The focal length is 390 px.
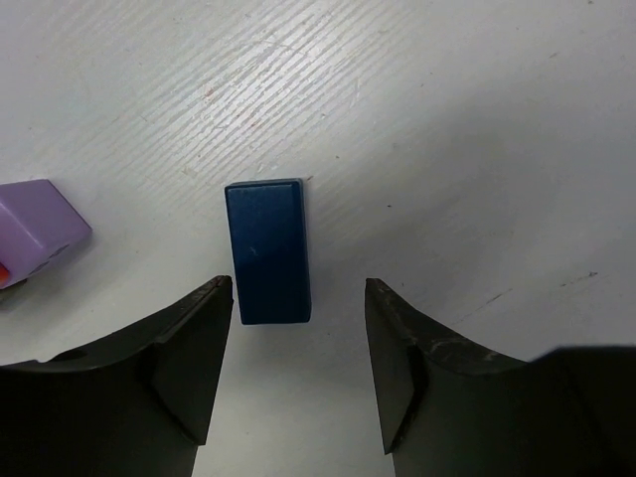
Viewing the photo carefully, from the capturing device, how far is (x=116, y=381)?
2.52 inches

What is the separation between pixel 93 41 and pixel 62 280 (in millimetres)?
106

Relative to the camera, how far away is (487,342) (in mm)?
178

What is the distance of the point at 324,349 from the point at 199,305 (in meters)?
0.088

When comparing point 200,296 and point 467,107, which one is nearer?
point 200,296

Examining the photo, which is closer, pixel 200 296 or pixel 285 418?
pixel 200 296

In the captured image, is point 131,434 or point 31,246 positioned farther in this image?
point 31,246

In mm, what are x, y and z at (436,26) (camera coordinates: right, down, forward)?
(47, -81, 145)

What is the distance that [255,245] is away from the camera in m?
0.157

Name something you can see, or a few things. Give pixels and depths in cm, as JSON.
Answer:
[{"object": "dark blue oblong wood block", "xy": [266, 248], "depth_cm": 15.7}]

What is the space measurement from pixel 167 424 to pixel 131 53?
139 mm

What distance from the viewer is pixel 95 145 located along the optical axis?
16.4 centimetres

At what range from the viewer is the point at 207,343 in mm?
116

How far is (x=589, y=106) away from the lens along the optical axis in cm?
14.9

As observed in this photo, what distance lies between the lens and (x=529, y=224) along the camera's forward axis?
6.41 inches

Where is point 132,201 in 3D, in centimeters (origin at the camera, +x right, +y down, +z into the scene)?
(-7.7, -1.8, 16.9)

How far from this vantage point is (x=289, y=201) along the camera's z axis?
151 mm

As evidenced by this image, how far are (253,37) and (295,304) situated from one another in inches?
4.21
